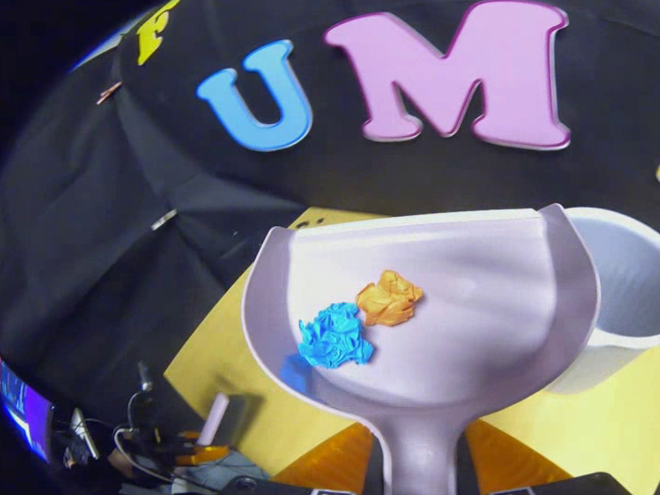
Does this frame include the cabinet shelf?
nope
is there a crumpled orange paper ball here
yep
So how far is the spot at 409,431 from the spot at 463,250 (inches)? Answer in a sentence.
I'd say 5.0 inches.
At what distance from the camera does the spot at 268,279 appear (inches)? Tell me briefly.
Around 7.7 inches.
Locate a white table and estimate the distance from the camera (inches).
I can't see the white table here.
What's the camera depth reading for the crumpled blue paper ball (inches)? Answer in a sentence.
It's roughly 6.6 inches from the lens.
